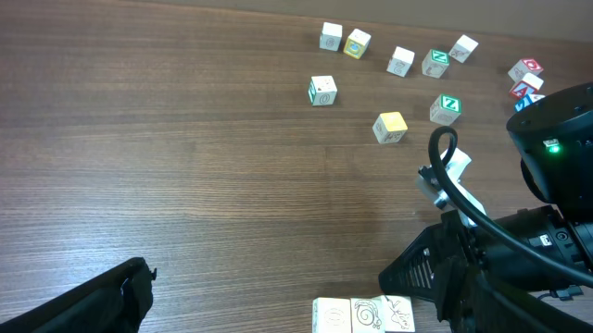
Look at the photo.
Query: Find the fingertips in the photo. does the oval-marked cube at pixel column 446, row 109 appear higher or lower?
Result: higher
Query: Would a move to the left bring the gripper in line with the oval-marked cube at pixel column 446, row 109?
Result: no
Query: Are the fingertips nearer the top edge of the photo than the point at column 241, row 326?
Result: yes
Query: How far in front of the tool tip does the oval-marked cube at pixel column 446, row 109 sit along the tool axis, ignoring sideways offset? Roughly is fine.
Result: 14 inches
